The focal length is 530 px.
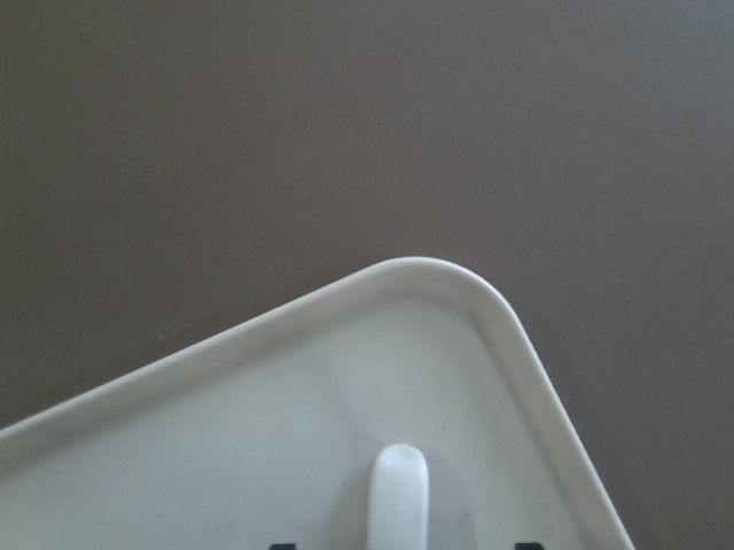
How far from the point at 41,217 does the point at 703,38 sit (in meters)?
0.244

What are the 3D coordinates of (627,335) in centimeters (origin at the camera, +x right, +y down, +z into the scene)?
(8.6, 1.9, 17.7)

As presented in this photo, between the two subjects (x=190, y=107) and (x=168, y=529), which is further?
(x=190, y=107)

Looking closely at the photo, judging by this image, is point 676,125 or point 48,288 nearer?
point 48,288

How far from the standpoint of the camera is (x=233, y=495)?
0.522 feet

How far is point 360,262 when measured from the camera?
0.580 ft

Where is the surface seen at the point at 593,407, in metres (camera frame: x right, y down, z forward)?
(0.073, 0.042, 0.172)

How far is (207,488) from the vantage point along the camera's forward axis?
159 millimetres

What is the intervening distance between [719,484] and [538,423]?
0.210 feet

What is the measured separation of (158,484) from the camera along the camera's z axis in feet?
0.520

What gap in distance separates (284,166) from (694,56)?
0.157 metres

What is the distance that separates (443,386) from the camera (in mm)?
168

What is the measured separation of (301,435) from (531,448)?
2.81 inches

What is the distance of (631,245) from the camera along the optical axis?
0.183m

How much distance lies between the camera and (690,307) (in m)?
0.180

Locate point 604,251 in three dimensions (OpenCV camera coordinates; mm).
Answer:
(81, -9, 182)

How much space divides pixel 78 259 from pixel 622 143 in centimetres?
18.9

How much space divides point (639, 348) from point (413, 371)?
7.6cm

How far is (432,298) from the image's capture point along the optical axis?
0.171m

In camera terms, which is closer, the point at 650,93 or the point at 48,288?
the point at 48,288

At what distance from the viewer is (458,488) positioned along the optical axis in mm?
163
